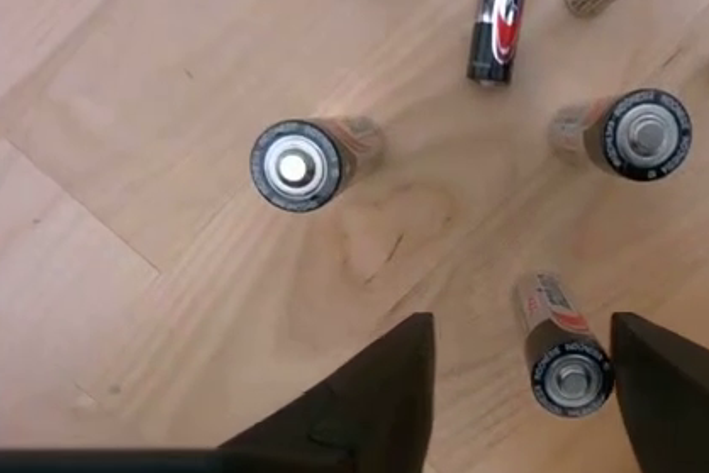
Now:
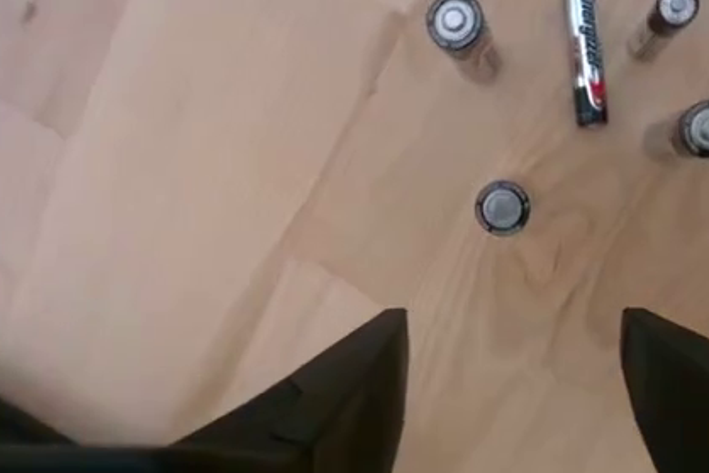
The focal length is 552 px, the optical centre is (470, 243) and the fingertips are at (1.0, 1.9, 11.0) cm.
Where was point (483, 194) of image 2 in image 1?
[269, 136]
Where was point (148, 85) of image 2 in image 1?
out of view
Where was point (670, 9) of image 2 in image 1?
out of view
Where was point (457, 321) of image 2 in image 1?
[235, 300]
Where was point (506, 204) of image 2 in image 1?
[302, 160]
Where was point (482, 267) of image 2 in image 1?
[287, 233]
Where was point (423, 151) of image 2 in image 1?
[239, 43]
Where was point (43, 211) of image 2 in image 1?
out of view
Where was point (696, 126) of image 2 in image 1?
[627, 124]
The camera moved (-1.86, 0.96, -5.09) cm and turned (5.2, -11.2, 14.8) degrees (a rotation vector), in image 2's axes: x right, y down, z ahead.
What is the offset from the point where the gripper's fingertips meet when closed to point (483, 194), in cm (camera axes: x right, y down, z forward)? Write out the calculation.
In image 1: (269, 136)
Lens distortion: small
With the camera's turn undone = (269, 136) rotated by (-5.2, 11.2, -14.8) degrees = (372, 229)
Disparity in x = 372 - 483 = -111 px
Pixels from centre = 372 - 470 = -98 px
Depth = (focal length * move right - pixels from centre * move ahead) / disparity = (552 * (-1.86) - (-98) * (-5.09)) / (-111) = (-1026.72 - 498.82) / (-111) = -1525.54 / (-111) = 13.7 cm
Right of the camera = (x - centre x) * depth / focal length = (483 - 470) * 13.7 / 552 = 0.3 cm
Down from the camera = (y - centre y) * depth / focal length = (194 - 243) * 13.7 / 552 = -1.2 cm
From the fingertips = (right, down, depth) - fingertips = (0.3, -1.2, 13.7) - (1.0, 1.9, 11.0) = (-0.7, -3.1, 2.7) cm
Between the fingers? no
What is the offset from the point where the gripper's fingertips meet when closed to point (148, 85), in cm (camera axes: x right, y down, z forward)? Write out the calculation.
In image 1: out of view, so can't triangulate
Estimated depth ~ 19.1 cm
Right of the camera ~ -11.3 cm
Down from the camera ~ -5.5 cm
From the fingertips = (right, down, depth) - fingertips = (-11.3, -5.5, 19.1) - (1.0, 1.9, 11.0) = (-12.3, -7.4, 8.1) cm
Between the fingers? no
